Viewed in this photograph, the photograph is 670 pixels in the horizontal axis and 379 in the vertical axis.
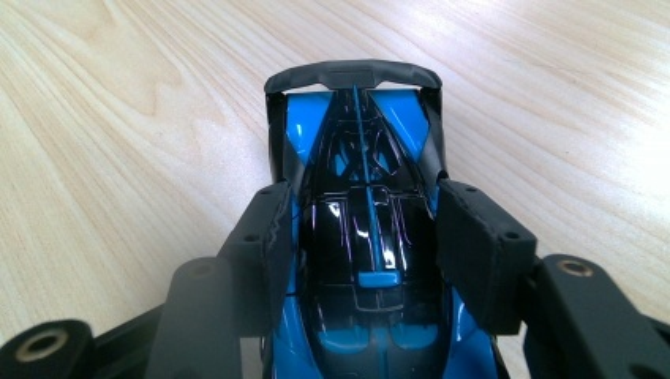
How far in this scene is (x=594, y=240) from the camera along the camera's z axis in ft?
0.436

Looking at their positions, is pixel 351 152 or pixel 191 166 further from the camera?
pixel 191 166

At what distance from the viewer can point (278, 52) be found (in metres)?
0.191

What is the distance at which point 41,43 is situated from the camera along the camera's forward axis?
199 millimetres

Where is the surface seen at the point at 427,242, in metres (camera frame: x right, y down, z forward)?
(0.024, 0.014, 0.089)

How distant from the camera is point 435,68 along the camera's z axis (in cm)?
18.3

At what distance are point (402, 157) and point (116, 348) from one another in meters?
0.081

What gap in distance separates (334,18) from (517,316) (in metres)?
0.192

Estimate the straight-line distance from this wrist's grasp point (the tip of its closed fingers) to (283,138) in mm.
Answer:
34

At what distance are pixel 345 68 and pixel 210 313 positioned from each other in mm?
99

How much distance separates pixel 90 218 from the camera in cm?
14.1

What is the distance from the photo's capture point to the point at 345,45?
0.636ft

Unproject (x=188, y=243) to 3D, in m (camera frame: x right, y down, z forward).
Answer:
(-0.057, 0.022, 0.134)

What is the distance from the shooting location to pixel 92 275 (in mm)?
128

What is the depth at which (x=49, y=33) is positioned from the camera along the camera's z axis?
203mm

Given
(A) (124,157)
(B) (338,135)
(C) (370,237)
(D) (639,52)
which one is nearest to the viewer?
(C) (370,237)

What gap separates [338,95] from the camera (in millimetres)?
120

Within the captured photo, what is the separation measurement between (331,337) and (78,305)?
10.1 cm

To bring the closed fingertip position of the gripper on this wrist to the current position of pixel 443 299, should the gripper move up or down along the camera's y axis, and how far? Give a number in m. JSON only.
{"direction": "down", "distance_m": 0.020}

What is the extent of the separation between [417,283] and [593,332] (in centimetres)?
3.9

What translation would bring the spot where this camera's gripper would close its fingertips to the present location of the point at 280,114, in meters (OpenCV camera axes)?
(-0.027, -0.032, 0.005)

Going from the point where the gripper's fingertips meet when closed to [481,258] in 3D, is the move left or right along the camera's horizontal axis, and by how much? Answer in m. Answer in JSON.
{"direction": "right", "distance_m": 0.021}

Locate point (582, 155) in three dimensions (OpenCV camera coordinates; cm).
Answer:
(11.1, -1.5, 15.3)

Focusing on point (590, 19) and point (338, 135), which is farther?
point (590, 19)

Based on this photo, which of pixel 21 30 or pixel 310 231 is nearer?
pixel 310 231

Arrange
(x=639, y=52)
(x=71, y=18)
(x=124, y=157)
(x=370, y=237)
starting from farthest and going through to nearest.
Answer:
1. (x=71, y=18)
2. (x=639, y=52)
3. (x=124, y=157)
4. (x=370, y=237)

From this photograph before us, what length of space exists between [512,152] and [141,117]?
0.177 meters
